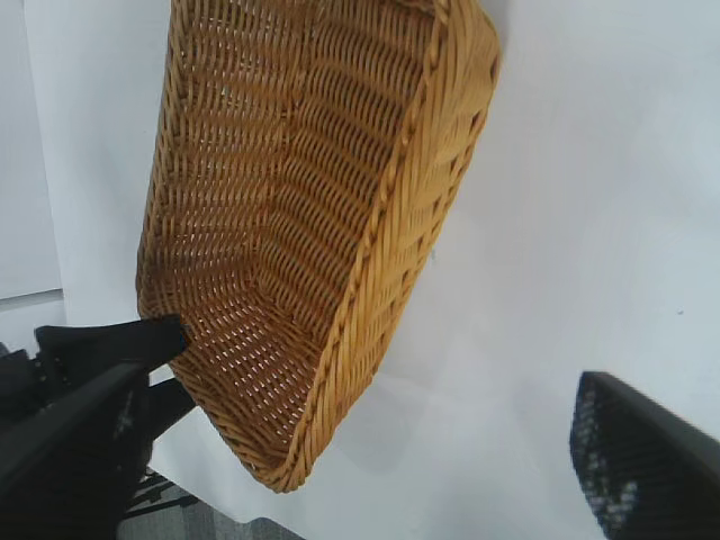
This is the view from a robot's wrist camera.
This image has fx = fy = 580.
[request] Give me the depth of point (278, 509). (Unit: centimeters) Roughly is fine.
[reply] The camera is 45 cm from point (278, 509).
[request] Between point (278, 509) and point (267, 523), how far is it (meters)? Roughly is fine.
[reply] roughly 0.03 m
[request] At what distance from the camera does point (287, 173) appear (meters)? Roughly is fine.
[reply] 0.39 m from the camera.
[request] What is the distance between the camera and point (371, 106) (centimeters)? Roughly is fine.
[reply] Its depth is about 33 cm.
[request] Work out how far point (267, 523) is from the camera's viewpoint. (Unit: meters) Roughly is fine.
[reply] It's roughly 0.47 m from the lens.
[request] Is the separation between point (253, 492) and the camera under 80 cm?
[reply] yes
